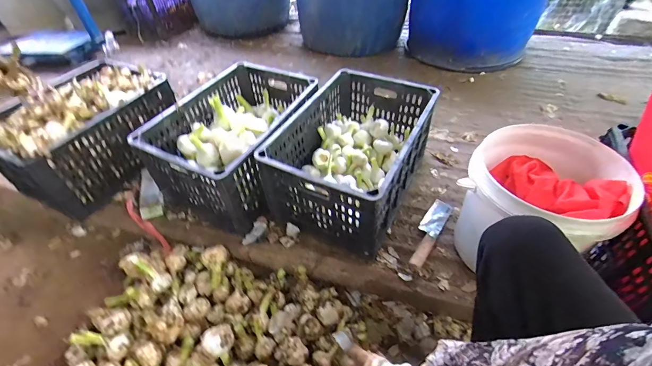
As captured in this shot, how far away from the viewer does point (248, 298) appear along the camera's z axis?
2.482 ft

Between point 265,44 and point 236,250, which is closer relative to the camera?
point 236,250

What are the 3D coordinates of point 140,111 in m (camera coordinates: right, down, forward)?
(-0.586, -0.226, 0.980)

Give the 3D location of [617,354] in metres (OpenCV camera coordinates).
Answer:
(0.211, 0.124, 0.224)

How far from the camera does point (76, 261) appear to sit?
0.95m

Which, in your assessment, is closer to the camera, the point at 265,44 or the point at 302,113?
the point at 302,113

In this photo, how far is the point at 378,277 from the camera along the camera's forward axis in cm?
73.8

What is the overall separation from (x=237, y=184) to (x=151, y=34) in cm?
197.3

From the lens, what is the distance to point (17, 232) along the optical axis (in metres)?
1.06

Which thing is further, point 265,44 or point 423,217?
point 265,44

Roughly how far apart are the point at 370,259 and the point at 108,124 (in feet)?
2.73

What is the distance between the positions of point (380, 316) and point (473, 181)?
15.85 inches

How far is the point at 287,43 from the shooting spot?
6.770 feet

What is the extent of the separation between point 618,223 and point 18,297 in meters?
1.42

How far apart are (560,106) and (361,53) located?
1.06m

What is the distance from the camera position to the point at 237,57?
186.5 cm

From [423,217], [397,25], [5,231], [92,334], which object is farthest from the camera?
[397,25]

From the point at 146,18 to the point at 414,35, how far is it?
1725 millimetres

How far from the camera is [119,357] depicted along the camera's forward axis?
660mm

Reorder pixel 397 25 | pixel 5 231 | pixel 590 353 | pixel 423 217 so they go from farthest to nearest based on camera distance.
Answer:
pixel 397 25 → pixel 5 231 → pixel 423 217 → pixel 590 353

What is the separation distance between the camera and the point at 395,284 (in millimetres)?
726

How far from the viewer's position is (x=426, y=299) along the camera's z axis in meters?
0.71

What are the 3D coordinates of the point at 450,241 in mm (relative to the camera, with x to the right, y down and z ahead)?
(329, 154, 820)
